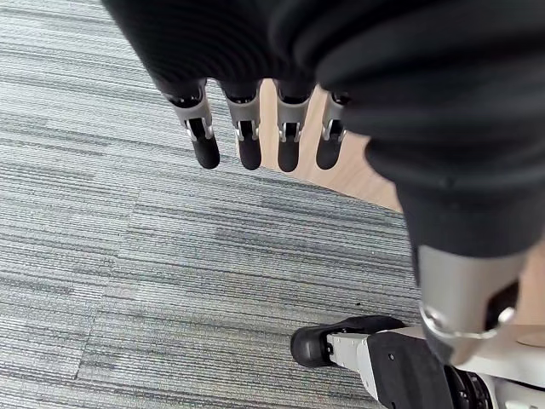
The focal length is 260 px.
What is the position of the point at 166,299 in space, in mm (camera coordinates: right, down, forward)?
(-188, 145, 429)

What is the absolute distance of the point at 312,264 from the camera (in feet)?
1.55

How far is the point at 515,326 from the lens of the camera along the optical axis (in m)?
0.12

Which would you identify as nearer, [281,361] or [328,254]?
[281,361]

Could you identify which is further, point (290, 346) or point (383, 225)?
point (383, 225)

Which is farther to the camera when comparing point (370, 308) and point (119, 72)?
point (119, 72)

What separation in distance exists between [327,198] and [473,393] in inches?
16.60

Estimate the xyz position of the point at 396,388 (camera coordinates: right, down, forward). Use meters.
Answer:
(0.069, 0.105, 0.155)

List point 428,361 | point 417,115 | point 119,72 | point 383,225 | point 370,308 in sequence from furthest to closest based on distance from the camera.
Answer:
1. point 119,72
2. point 383,225
3. point 370,308
4. point 428,361
5. point 417,115

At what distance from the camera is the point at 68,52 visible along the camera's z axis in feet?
1.98

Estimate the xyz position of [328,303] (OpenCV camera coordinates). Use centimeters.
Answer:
(8.4, 16.1, 45.2)

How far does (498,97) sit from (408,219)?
2.8 centimetres

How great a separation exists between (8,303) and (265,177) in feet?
1.55

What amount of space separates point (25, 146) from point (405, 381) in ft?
2.32

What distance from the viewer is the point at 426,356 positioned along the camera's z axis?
141 millimetres

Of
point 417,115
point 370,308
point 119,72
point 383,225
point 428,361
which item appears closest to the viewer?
point 417,115

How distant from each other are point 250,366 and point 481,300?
420 mm

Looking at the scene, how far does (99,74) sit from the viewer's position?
1.928 feet

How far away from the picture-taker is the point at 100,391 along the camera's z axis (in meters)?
0.38

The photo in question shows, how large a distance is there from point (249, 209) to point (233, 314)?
191mm

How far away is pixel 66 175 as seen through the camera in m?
0.49

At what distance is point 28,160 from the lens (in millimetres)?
493

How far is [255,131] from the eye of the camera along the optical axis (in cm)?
15.5
